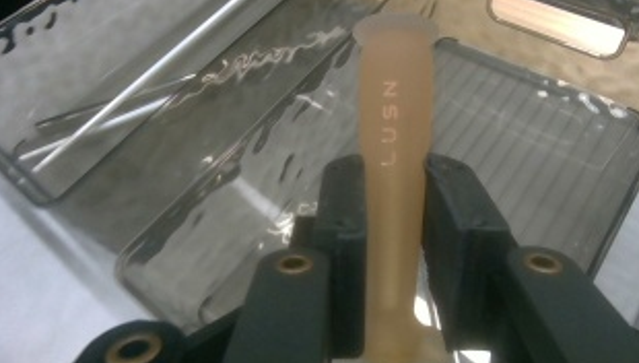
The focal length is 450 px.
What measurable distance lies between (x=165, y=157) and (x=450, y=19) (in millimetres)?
211

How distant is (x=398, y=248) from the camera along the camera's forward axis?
3.30 inches

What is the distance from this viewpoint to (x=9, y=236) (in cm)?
30.1

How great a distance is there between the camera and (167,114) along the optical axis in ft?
0.765

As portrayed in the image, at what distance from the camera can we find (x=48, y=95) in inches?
13.33

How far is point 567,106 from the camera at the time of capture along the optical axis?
27.6 centimetres

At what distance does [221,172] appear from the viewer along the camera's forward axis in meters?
0.210

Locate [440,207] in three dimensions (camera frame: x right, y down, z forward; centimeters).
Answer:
(2.2, 0.5, 7.9)

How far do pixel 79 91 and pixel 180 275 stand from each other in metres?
0.207

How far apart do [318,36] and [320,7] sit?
20 millimetres

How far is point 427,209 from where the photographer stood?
86mm

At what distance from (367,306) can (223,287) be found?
0.187 m

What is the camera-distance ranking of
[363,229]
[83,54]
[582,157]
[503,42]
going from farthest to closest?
[83,54]
[503,42]
[582,157]
[363,229]

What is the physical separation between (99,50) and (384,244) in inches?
13.39

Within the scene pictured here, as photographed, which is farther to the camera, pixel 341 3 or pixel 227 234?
pixel 341 3

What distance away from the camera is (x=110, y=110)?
32.9cm

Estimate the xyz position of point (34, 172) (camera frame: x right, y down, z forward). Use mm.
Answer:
(-188, -7, 311)

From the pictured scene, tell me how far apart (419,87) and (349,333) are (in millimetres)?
45

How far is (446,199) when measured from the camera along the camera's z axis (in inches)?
3.04

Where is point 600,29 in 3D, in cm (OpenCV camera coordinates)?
(16.2, -8.7, 24.1)

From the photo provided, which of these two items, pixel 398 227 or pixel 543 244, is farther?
pixel 543 244

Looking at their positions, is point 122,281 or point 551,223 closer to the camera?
point 122,281

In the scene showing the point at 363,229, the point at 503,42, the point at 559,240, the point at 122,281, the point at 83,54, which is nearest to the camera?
the point at 363,229
